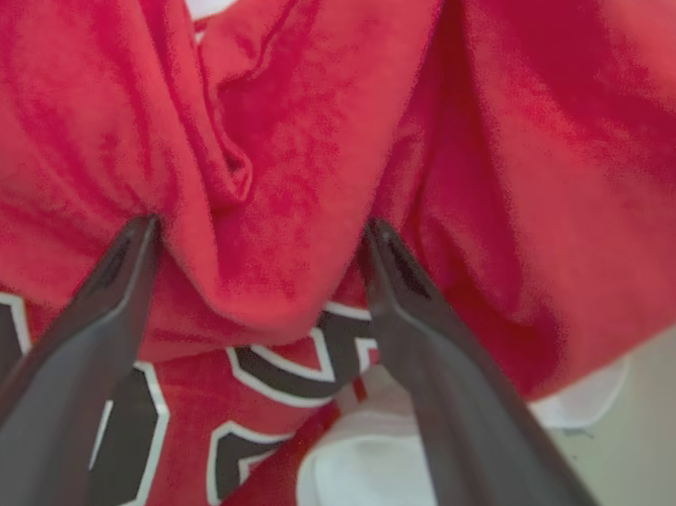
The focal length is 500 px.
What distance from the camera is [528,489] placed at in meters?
0.067

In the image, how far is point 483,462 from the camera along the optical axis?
0.071 m

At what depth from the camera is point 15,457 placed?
5.5 centimetres

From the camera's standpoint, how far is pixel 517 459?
7.0 cm
